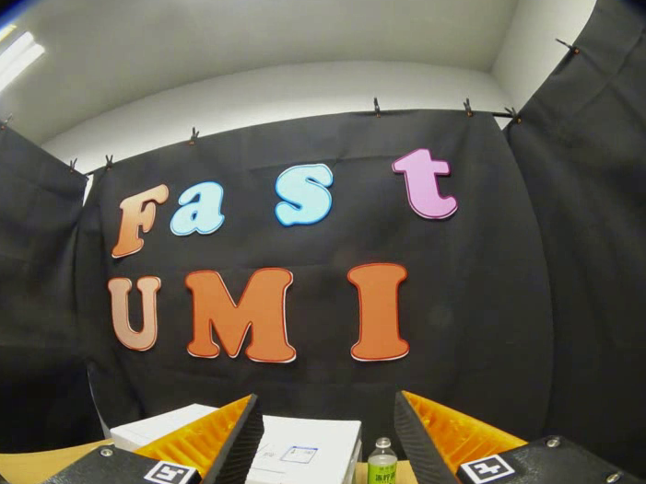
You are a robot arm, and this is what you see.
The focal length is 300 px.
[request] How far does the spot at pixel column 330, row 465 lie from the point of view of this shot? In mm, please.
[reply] Approx. 302 millimeters.
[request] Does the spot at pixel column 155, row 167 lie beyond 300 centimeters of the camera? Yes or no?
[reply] No.
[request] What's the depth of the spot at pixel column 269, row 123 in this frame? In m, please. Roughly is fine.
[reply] Approx. 1.05 meters.
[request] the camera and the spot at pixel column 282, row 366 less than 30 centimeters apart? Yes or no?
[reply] No.
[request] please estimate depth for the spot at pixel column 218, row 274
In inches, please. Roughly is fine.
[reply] Approx. 33 inches.
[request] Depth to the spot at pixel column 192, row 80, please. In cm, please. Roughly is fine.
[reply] Approx. 177 centimeters.
